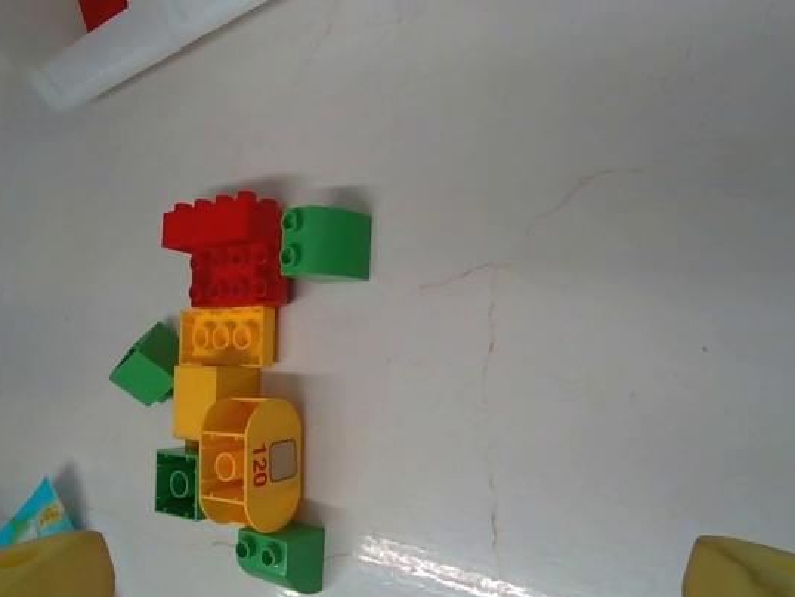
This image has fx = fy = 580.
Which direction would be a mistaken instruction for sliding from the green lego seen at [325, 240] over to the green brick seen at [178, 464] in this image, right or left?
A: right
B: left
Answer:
A: right
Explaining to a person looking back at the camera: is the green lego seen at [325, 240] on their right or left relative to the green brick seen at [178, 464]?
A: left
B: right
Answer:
A: left
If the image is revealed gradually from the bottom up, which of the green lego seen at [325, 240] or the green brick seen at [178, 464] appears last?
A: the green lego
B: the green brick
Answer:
A: the green lego
